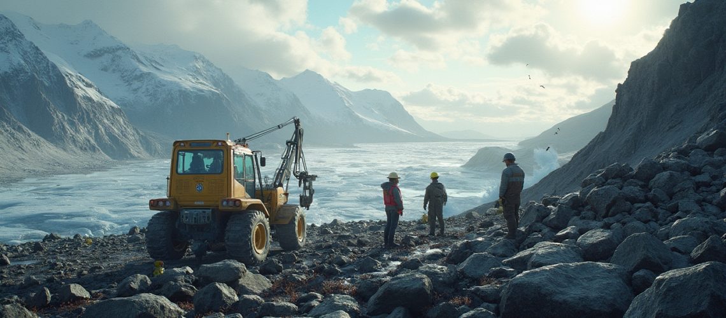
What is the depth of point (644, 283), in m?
5.188
